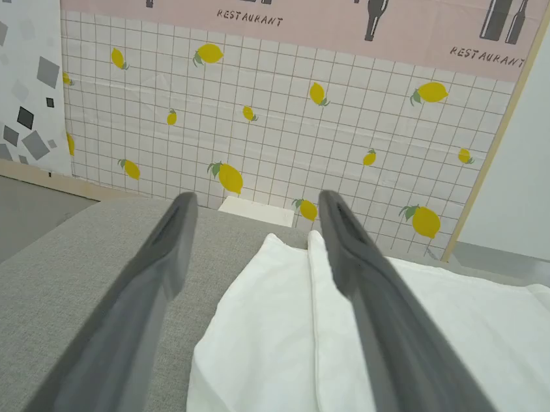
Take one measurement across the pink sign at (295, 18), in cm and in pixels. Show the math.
True span ~ 101.5 cm
Edge pixels: (138, 18), (541, 18)
Apparent span = 541 - 138 = 403 px
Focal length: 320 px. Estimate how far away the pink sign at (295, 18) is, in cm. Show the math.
Distance = focal length * true span / apparent span = 320 * 101.5 / 403 = 80.6 cm
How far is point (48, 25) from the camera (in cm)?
95.9
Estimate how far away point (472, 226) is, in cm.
108.3
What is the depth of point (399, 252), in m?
0.98
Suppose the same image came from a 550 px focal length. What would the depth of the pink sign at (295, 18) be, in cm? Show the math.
Distance = focal length * true span / apparent span = 550 * 101.5 / 403 = 138.5 cm
